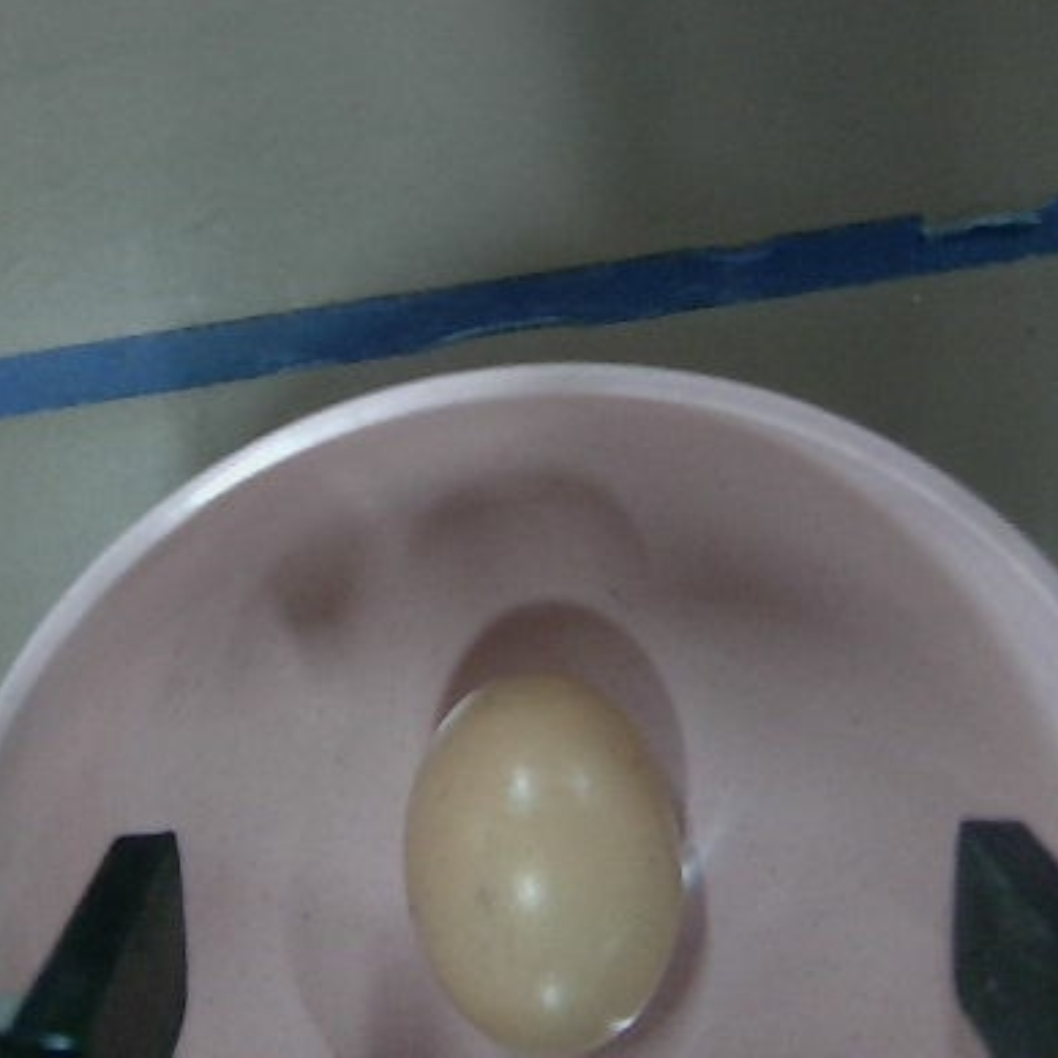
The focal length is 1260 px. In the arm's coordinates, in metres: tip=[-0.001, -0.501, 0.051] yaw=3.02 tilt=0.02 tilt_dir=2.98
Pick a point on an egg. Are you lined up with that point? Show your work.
Egg: pixel (541, 852)
Spot straight below the gripper: (545, 790)
Offset right in the image ≈ -0.001 m
Offset up in the image ≈ -0.008 m
Image right, in the arm's axes = (cos(yaw), sin(yaw)) = (cos(3.02), sin(3.02)) = (-0.993, 0.121)
Image up, in the arm's axes = (-sin(yaw), cos(yaw)) = (-0.121, -0.993)
Move = offset right × image right + offset up × image up = -0.001 × (-0.993, 0.121) + (-0.008) × (-0.121, -0.993) = (0.002, 0.008) m
Goal = tip + move = (-0.001, -0.501) + (0.002, 0.008) = (0.001, -0.493) m
Length of the move = √(0.002² + 0.008²) = 0.008 m
Lined up (within 0.02 m)? 0.008 < 0.02, so yes
